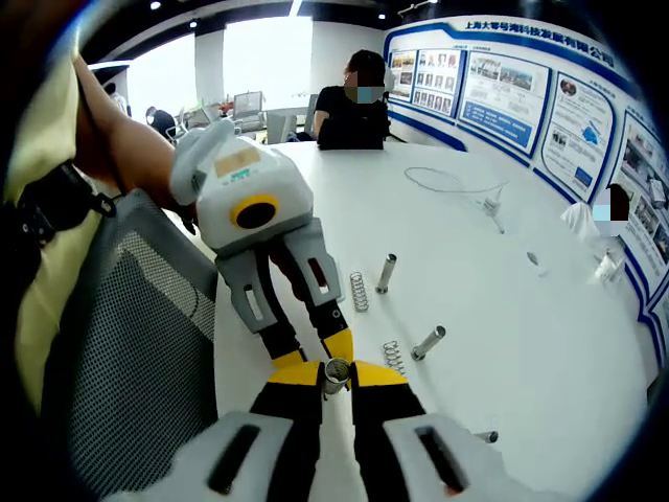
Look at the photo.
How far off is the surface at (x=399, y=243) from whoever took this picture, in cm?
34.3
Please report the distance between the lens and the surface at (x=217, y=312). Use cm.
23.3
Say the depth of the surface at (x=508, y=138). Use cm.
150.6
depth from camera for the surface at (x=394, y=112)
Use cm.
337.2
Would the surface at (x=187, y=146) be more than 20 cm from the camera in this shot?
No
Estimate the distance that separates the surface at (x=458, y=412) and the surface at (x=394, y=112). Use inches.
173.7
